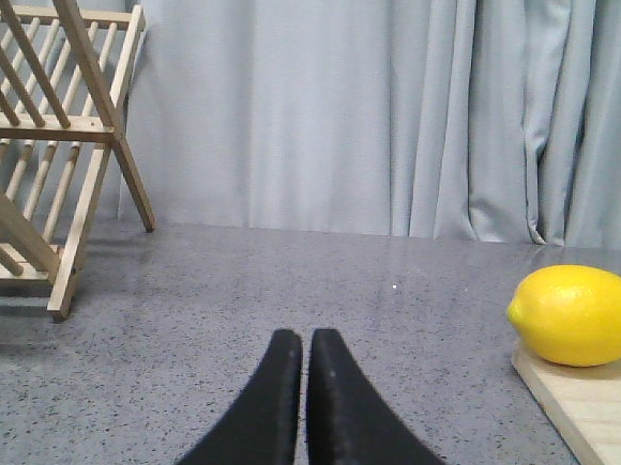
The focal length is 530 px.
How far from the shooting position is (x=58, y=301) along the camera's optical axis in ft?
1.372

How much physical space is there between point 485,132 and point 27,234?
21.39 inches

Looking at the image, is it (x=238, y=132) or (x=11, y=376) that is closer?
(x=11, y=376)

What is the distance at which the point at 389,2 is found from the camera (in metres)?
0.654

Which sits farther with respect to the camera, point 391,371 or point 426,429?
point 391,371

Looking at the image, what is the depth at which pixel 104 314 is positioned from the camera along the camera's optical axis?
43.9 cm

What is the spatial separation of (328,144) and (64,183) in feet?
1.101

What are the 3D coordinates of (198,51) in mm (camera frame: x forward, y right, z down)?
(666, -142, -230)

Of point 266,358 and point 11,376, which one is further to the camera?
point 11,376

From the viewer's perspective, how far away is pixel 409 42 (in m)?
0.674

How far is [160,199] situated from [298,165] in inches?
7.66

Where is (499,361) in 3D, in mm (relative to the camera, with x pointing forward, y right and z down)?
(391, 138, 94)

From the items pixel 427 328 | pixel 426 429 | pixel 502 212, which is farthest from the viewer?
pixel 502 212

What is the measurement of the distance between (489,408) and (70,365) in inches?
10.79

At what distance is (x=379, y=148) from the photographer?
69.9 cm

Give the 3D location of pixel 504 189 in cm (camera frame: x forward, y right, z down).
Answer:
(69.8, 25.6, -5.7)

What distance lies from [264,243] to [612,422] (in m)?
0.438

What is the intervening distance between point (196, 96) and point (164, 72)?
49mm

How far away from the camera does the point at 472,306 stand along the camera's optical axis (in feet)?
1.622

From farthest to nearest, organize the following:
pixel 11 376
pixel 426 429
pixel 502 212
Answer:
pixel 502 212 → pixel 11 376 → pixel 426 429

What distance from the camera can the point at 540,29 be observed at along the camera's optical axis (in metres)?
0.641

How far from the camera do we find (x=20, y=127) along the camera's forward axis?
488 millimetres

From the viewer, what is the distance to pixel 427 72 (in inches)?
26.08
